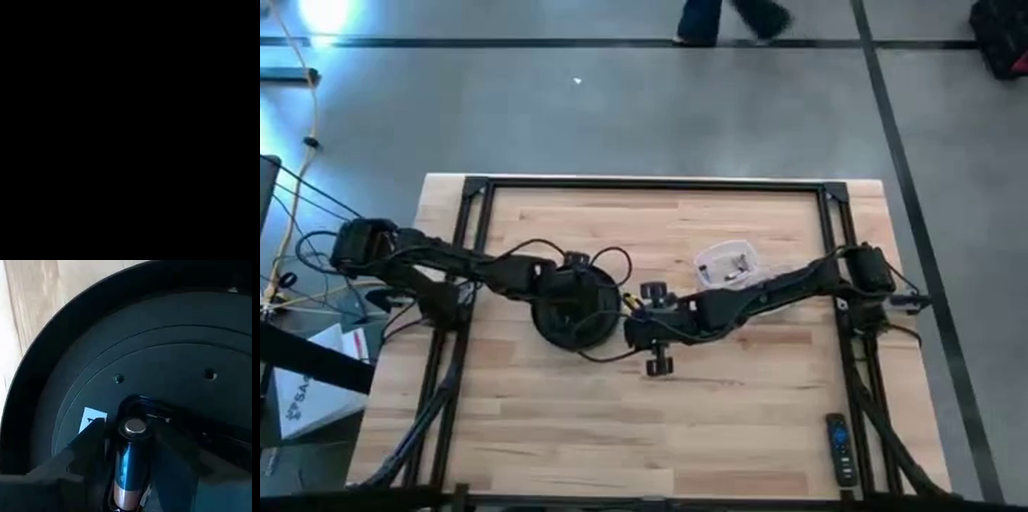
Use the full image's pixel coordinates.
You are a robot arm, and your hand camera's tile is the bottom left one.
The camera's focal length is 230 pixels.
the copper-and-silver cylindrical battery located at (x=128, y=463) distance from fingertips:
2 centimeters
